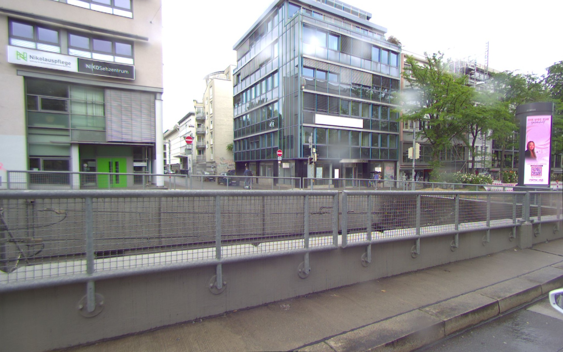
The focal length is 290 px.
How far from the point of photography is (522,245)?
5899mm

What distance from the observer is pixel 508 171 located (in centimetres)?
4039

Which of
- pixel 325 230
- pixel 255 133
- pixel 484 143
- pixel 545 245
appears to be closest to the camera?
pixel 545 245

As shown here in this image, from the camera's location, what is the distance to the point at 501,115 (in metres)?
38.4

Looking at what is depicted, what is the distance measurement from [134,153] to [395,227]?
20.0 m

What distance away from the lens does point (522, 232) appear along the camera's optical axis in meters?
5.92

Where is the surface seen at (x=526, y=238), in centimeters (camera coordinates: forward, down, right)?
(600, 121, 505)

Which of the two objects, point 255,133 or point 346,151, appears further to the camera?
point 255,133

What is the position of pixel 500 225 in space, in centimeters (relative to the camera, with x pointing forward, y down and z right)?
(568, 89, 428)

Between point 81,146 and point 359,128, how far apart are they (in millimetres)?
25005

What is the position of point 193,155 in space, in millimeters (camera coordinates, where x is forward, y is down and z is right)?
(71767, -5522, -22316)

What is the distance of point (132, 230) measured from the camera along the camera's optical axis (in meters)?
9.43

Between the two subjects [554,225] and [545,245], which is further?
[554,225]

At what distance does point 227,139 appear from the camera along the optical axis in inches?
2127

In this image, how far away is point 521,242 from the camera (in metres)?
5.91

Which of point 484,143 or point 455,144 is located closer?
point 455,144

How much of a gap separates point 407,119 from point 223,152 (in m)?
32.2

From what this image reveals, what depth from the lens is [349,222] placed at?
14.4m

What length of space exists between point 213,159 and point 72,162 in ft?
115

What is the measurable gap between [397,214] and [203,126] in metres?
58.2

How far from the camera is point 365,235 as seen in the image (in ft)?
49.2

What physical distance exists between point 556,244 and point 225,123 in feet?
170

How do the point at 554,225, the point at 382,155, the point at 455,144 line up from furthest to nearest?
1. the point at 455,144
2. the point at 382,155
3. the point at 554,225
